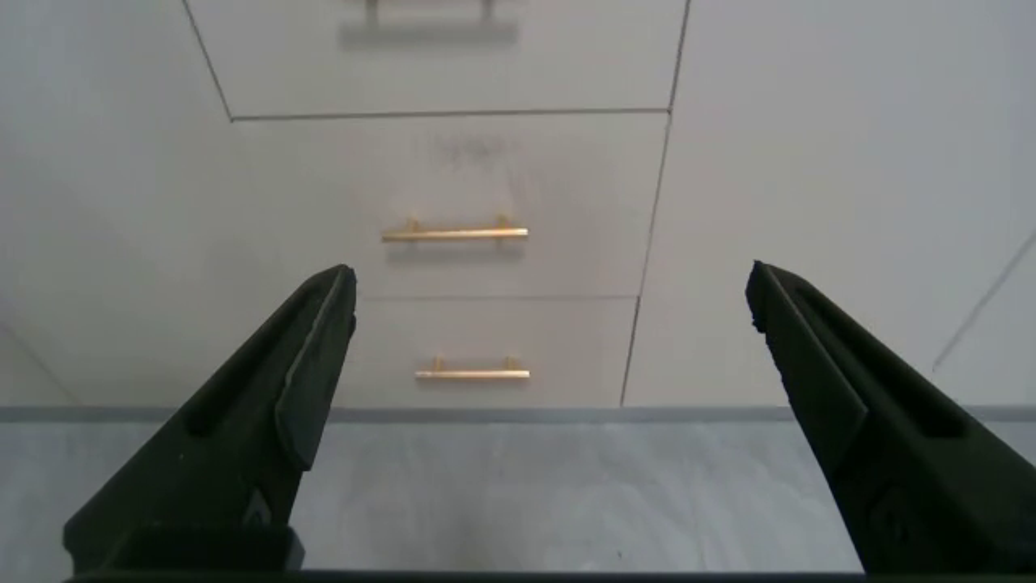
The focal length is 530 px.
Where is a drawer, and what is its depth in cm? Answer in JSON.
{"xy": [311, 57], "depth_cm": 41.1}
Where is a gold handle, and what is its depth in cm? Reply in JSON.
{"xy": [509, 373], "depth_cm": 69.0}
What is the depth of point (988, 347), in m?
0.655
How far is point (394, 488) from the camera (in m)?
0.709
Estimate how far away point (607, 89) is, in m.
0.427
